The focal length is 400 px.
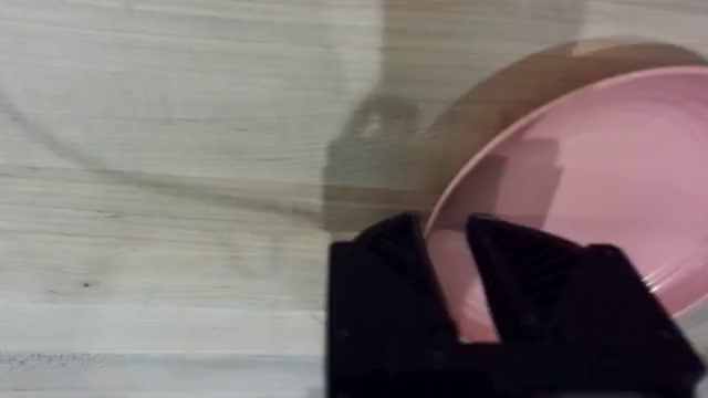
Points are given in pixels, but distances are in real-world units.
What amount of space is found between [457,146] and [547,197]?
0.06 m

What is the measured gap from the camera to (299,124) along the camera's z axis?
0.578ft

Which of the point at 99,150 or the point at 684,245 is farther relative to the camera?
the point at 684,245

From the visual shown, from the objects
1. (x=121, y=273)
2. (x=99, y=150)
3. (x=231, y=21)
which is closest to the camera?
(x=231, y=21)

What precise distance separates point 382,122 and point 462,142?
1.57 inches

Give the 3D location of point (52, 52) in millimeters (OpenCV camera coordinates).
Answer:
(-114, -57, 154)

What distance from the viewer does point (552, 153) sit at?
0.20m

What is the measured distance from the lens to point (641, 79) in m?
0.19

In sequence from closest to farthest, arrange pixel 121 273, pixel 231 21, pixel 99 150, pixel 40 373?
1. pixel 231 21
2. pixel 99 150
3. pixel 121 273
4. pixel 40 373

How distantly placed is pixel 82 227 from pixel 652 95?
0.920ft

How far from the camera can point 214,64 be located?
0.16 meters

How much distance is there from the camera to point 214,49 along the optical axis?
0.16 metres

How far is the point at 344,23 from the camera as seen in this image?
0.506 feet

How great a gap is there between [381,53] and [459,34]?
3.2cm

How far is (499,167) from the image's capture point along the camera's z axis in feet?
0.65

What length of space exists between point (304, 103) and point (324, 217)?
0.199 feet

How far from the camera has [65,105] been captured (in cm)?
16.5

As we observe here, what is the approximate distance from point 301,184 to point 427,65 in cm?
7.8

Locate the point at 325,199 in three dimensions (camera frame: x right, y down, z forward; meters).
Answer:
(-0.012, -0.002, 0.199)

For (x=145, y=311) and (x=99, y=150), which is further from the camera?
(x=145, y=311)

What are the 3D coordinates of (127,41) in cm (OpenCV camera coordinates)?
(-8.5, -6.1, 15.3)

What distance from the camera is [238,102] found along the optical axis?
16.9cm

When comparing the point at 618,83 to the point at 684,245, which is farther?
the point at 684,245
